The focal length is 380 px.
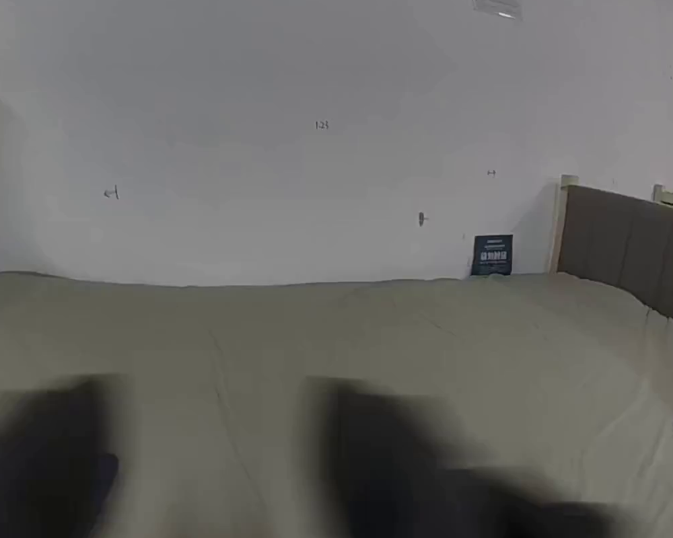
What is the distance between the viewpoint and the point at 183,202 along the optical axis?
40.91 inches

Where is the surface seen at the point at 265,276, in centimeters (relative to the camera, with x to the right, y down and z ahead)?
(-21.6, 2.3, 116.3)

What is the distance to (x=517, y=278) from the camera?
1.271m

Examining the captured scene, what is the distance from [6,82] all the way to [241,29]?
2.575ft

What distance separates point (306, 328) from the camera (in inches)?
33.60

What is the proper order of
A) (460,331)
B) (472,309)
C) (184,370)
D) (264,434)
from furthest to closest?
(472,309) > (460,331) > (184,370) > (264,434)

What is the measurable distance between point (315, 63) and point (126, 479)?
109.2 centimetres

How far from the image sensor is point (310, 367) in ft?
2.286

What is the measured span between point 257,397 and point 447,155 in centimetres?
96.7

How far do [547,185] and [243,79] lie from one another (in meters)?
1.164

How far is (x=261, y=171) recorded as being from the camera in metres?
1.069

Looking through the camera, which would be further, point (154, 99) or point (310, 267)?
point (310, 267)

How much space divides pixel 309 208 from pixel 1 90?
42.40 inches

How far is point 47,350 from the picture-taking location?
23.28 inches

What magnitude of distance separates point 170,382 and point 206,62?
0.867 metres

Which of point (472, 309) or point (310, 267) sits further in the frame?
point (310, 267)

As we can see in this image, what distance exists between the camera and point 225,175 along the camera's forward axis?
1.047 meters

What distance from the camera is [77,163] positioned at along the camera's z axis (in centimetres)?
91.9

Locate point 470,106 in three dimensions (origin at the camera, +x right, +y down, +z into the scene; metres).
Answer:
(0.473, -0.512, 1.175)

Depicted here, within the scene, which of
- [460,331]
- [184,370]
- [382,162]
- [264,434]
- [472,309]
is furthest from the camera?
[382,162]

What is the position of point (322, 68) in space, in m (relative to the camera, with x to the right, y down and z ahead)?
(-0.016, -0.581, 1.022)

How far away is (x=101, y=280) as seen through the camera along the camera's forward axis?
1.040 m

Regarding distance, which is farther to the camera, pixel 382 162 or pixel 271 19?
pixel 382 162
